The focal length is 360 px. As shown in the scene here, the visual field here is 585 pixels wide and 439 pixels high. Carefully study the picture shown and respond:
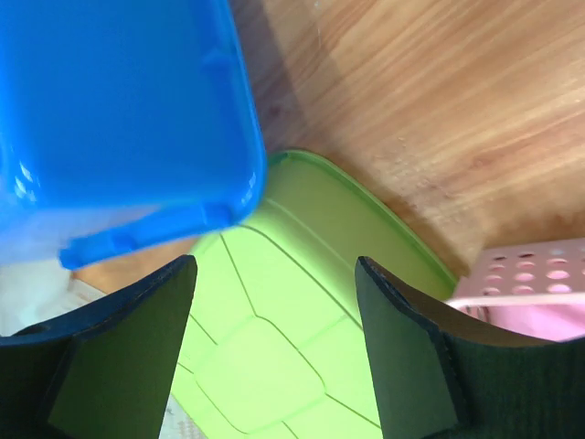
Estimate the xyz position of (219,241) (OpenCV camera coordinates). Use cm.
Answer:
(-5.3, 1.9, 27.2)

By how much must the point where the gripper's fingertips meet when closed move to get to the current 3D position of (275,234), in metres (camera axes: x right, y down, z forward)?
(-0.003, -0.008, 0.091)

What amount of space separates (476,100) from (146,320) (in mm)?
220

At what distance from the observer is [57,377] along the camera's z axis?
60 millimetres

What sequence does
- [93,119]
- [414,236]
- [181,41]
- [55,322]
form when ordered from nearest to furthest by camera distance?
[55,322]
[93,119]
[181,41]
[414,236]

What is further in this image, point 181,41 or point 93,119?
point 181,41

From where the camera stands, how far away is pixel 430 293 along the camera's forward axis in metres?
0.26

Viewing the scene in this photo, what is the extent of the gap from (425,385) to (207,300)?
25.9cm

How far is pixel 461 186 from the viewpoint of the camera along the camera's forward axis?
0.789 ft

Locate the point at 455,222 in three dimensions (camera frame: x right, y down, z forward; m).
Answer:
(0.118, 0.004, 0.252)

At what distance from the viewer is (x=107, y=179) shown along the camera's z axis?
16.1cm

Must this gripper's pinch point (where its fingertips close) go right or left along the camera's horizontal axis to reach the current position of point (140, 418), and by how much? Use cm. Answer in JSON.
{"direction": "left", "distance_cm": 3.3}

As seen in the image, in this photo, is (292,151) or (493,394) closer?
(493,394)

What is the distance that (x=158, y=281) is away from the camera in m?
0.11

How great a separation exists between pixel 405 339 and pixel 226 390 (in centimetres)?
31.4

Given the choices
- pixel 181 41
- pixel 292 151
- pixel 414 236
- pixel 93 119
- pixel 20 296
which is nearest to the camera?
pixel 93 119

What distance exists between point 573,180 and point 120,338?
245 mm

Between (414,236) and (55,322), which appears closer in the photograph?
(55,322)

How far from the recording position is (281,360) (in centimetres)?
28.7

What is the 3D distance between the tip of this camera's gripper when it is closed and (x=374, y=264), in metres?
0.04

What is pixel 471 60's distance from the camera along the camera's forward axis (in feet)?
0.69

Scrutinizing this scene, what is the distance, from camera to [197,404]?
39.5 cm

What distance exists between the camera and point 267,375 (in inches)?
11.99

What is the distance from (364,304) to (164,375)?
72 millimetres

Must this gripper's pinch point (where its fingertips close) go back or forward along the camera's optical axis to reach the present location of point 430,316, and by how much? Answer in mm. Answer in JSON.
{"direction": "back", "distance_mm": 65}

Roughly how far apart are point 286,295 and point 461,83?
0.591 feet

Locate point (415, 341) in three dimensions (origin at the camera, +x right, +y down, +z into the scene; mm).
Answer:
(28, 28, 80)
